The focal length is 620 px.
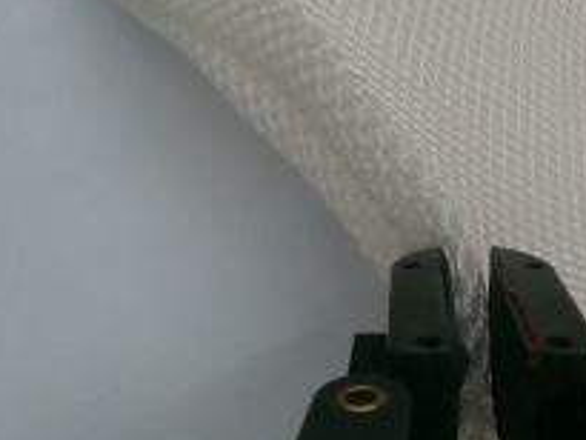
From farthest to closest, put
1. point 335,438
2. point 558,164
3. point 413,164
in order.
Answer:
point 558,164, point 413,164, point 335,438

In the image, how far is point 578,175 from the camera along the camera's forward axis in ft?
0.576

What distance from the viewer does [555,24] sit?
195 millimetres

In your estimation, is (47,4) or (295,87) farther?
(47,4)

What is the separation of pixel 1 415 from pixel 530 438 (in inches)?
4.86

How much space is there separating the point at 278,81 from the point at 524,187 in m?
0.075

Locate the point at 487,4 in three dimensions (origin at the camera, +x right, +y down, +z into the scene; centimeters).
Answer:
(6.1, -6.8, 19.2)

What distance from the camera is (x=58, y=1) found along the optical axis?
228 mm

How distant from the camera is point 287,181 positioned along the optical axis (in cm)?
17.9

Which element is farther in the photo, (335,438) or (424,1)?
(424,1)

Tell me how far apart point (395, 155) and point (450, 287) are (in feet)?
0.110

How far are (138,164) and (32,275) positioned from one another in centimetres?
4.1

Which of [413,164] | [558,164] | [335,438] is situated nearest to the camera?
[335,438]

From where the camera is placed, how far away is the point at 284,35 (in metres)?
0.149

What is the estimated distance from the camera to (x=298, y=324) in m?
0.153

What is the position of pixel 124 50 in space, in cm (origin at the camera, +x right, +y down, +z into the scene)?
(-5.2, -5.3, 21.3)

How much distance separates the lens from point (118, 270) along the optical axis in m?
0.168

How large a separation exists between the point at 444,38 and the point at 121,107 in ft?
0.324

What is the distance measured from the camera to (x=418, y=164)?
0.129 metres

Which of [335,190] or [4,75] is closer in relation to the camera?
[335,190]

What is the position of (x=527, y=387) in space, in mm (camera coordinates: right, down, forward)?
(30, 21, 75)

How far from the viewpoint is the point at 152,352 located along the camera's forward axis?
0.508 feet

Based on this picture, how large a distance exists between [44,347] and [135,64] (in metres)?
0.094
